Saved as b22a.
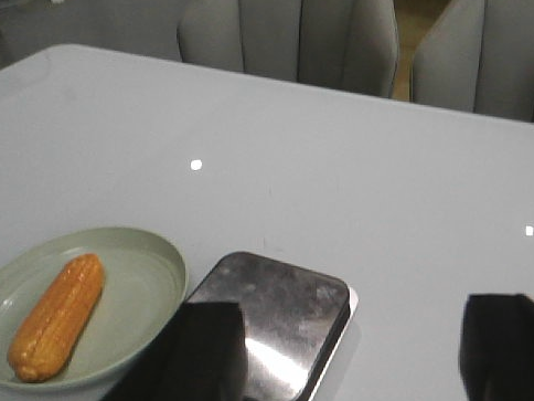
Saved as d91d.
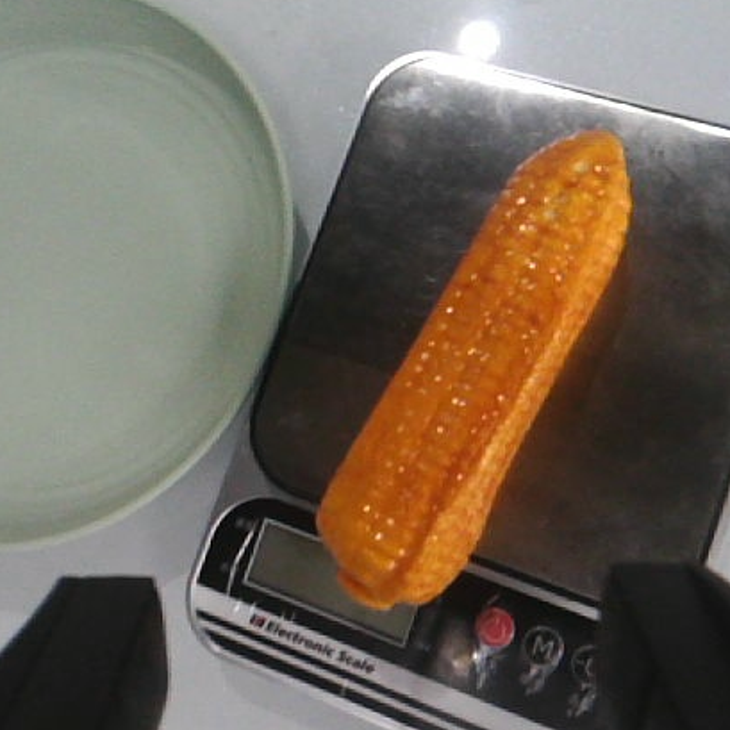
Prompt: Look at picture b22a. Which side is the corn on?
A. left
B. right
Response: A. left

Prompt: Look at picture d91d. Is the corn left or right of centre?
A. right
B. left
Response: A. right

